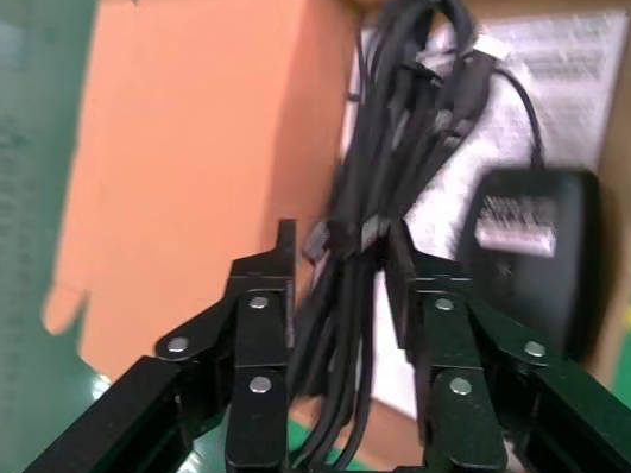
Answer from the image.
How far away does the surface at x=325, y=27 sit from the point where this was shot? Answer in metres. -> 0.288
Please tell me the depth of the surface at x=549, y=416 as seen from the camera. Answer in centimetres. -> 9.7
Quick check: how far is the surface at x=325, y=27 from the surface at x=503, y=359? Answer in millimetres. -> 233
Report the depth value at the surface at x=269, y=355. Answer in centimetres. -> 10.2
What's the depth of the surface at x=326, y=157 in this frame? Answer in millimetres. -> 305
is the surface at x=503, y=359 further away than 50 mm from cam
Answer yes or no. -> yes
